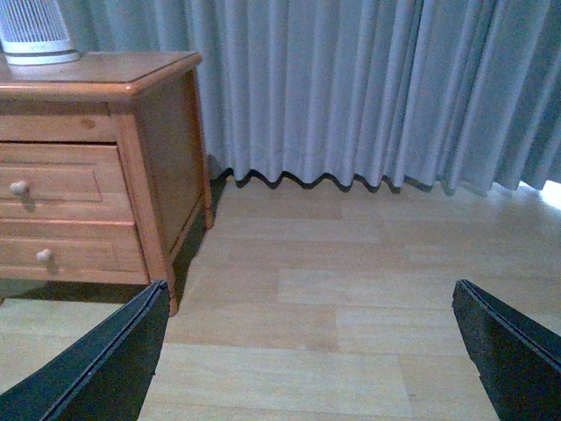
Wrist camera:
The distance from the spot at pixel (324, 67) to the grey pleated curtain @ (351, 89) is 11 centimetres.
From where the picture was taken, the grey pleated curtain @ (351, 89) is about 106 centimetres away.
The spot at pixel (246, 195) appears at a camera distance of 129 centimetres.
Between the spot at pixel (324, 67) and the spot at pixel (229, 200), the object deeper in the scene is the spot at pixel (229, 200).
Looking at the spot at pixel (426, 269) and the spot at pixel (155, 310), the camera sits closer to the spot at pixel (155, 310).
The distance between the camera and the spot at pixel (158, 256) comes out to 65 centimetres.
